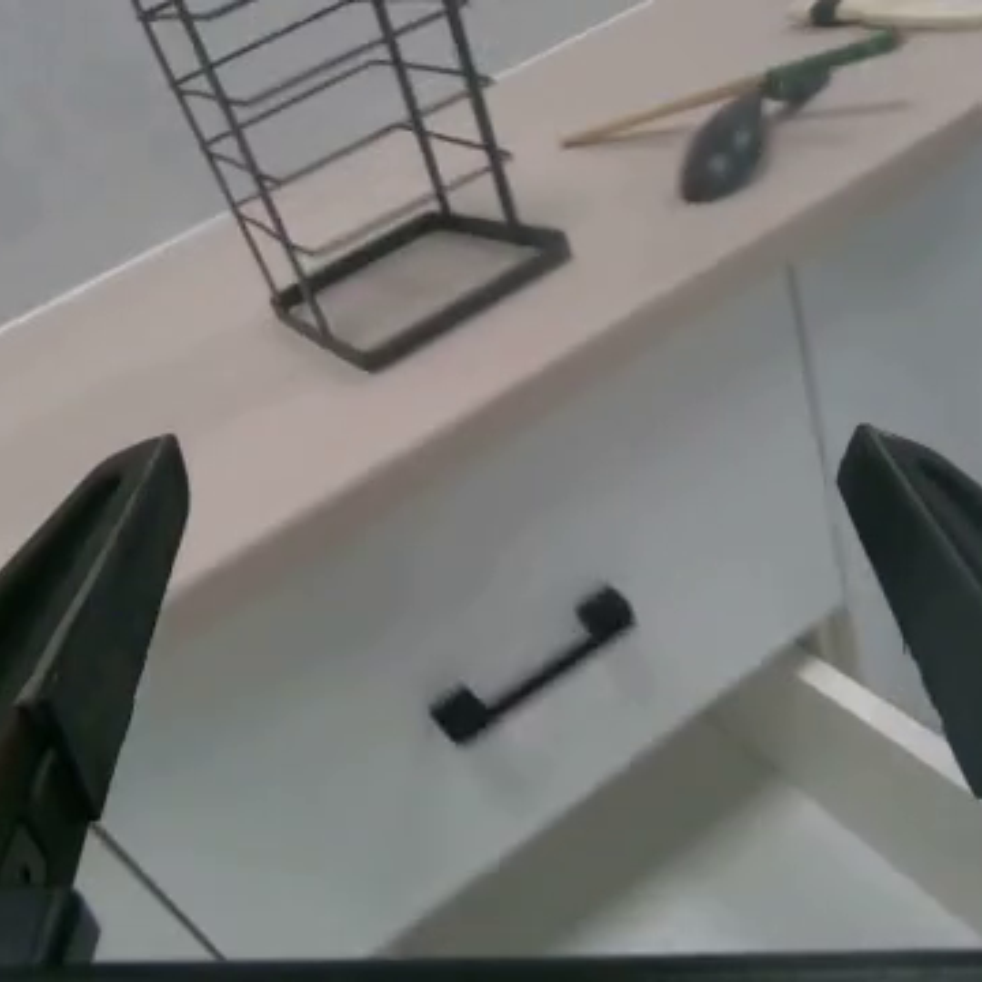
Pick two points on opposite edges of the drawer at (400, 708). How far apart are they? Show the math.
Real span ≈ 37.0 cm
Endpoints: (138, 863), (817, 464)
Span in the image = √((817 − 138)² + (863 − 464)²) = 788 px
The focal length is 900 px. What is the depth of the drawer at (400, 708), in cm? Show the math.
Depth = focal length × real span ÷ span in the image = 900 × 37.0 ÷ 788 = 42.3 cm
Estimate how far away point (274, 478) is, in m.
0.36
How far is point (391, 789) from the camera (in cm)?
41.1
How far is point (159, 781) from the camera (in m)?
0.36
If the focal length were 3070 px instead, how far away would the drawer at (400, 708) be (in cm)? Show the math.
Depth = focal length × real span ÷ span in the image = 3070 × 37.0 ÷ 788 = 144.1 cm
